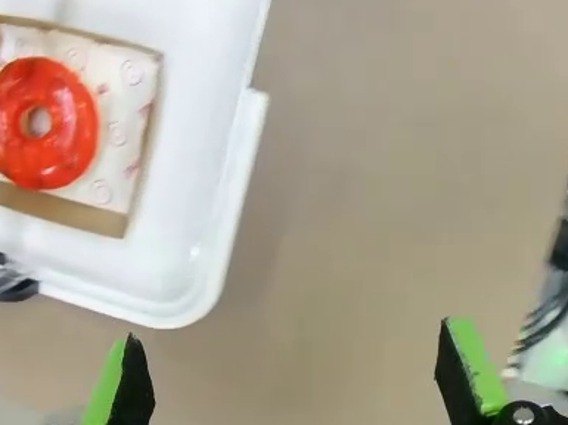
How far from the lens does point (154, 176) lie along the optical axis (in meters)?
0.362

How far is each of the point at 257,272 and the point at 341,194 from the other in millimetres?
83

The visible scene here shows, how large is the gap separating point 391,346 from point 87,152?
0.267 metres

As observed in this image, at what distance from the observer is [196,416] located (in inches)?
16.28

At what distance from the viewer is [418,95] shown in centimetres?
37.0

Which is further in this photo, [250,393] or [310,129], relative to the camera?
[250,393]

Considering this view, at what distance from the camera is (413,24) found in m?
0.361

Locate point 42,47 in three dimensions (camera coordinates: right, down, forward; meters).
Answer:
(-0.172, -0.117, 0.342)

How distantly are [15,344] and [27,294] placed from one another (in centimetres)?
7.8

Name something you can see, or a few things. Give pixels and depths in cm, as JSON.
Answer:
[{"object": "red-iced donut", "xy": [37, 124], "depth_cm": 34.3}]

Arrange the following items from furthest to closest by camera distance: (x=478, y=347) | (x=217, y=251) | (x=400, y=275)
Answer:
1. (x=400, y=275)
2. (x=217, y=251)
3. (x=478, y=347)

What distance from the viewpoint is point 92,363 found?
1.312ft

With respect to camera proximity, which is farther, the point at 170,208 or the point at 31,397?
the point at 31,397

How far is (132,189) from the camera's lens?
36.1 centimetres

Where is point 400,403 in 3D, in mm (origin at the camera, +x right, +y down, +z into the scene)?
(97, 157, 416)

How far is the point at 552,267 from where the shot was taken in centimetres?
51.9

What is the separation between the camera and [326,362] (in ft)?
1.334

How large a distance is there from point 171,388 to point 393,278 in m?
0.194
